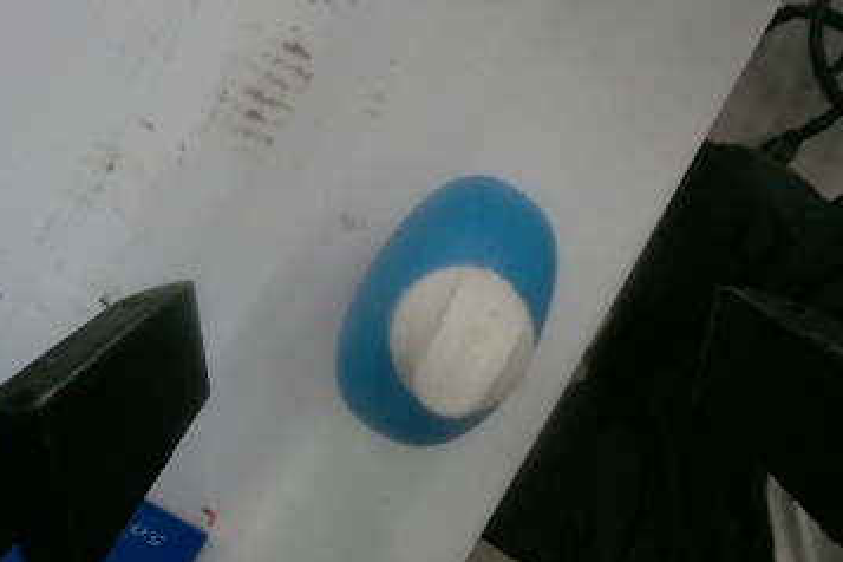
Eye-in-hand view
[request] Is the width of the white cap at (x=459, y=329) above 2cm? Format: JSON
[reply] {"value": true}
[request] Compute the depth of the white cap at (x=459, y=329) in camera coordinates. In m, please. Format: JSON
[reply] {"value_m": 0.107}
